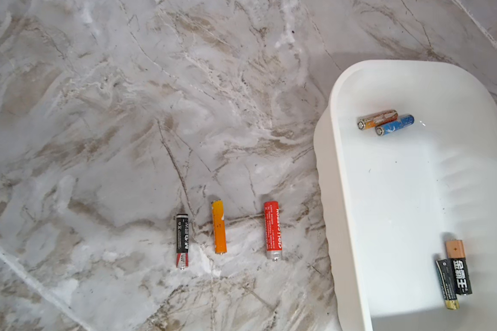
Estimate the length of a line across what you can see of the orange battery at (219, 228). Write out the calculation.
True span ≈ 4.2 cm
Edge pixels: (217, 201), (221, 253)
Apparent span = √((221 - 217)² + (253 - 201)²) = 52 px
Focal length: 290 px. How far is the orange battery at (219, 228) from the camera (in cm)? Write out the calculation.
Depth = focal length × true span / apparent span = 290 × 4.2 / 52 = 23.4 cm
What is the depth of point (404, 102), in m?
0.300
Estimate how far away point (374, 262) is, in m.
0.274
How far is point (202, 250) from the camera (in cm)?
24.8
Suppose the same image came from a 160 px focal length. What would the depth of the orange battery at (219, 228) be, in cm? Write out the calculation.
Depth = focal length × true span / apparent span = 160 × 4.2 / 52 = 12.9 cm
